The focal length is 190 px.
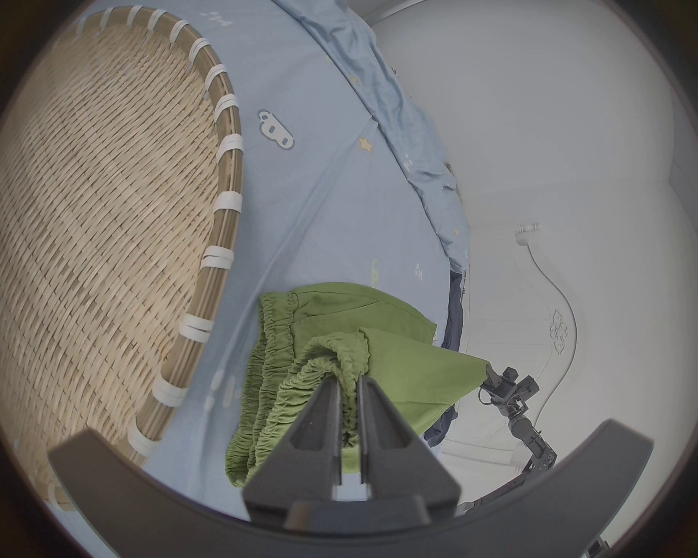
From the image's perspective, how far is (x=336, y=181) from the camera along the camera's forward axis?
232 mm

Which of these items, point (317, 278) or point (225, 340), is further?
point (317, 278)

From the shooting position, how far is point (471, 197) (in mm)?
1455

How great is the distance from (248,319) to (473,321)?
3.795 feet

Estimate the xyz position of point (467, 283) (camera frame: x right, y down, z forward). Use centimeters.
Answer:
(75.3, 2.9, 107.6)

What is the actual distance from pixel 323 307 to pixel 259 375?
0.292 ft

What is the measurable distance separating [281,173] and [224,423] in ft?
0.764

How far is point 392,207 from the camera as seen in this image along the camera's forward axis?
35.8cm

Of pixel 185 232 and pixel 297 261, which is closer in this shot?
pixel 185 232

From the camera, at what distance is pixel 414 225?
0.449m

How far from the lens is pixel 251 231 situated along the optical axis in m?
0.145

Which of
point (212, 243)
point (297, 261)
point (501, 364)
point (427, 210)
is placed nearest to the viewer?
point (212, 243)

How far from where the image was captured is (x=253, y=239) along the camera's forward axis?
146 mm

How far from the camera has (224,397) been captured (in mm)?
115

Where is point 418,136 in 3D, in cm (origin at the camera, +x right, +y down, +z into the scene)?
(18.3, -37.5, 40.4)

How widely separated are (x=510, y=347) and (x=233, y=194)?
118.5 centimetres

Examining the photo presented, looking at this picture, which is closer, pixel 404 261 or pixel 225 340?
pixel 225 340

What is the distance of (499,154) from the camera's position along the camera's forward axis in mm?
1020

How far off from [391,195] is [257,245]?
0.302 meters

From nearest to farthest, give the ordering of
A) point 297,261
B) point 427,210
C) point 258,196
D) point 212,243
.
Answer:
point 212,243 < point 258,196 < point 297,261 < point 427,210

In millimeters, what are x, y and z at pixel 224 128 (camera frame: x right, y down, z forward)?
(-63, -76, 68)

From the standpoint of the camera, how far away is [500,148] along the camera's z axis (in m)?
0.976

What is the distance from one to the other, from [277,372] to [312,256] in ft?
0.387
